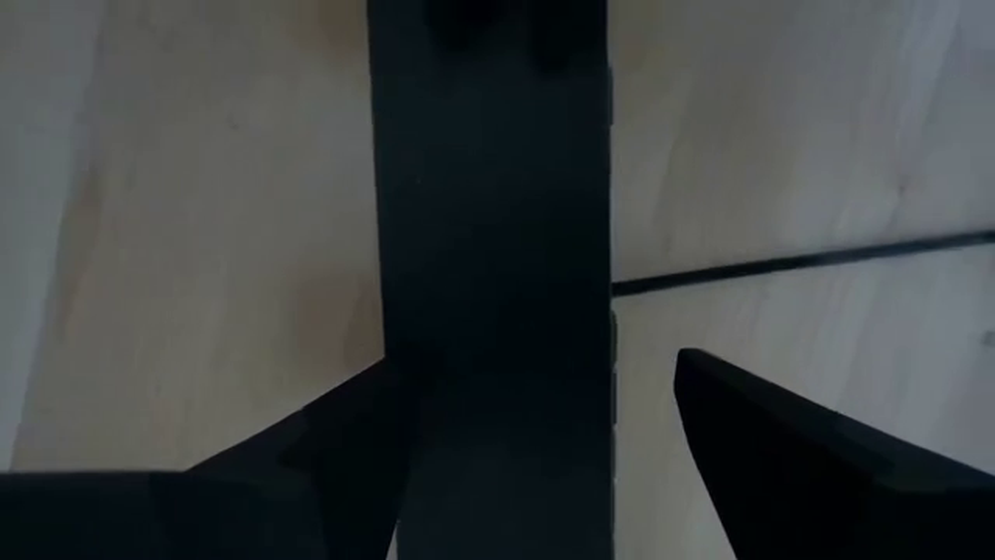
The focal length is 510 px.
Q1. left or right to line up w/ the thin black ziptie strip?
A1. right

Q2. How far does the arm still need to advance before the fingertips are even with the thin black ziptie strip in metres? Leave out the unit.
A2. 0.060

